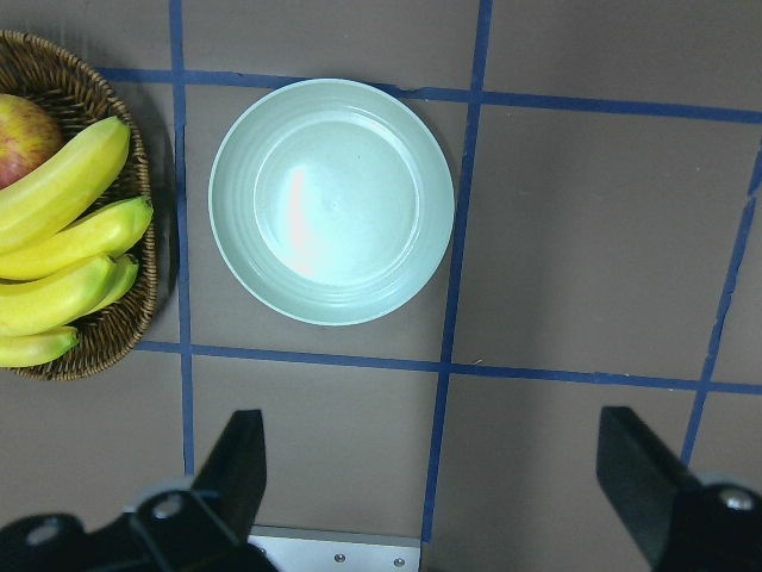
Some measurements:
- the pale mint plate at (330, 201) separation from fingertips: 33.1 cm.
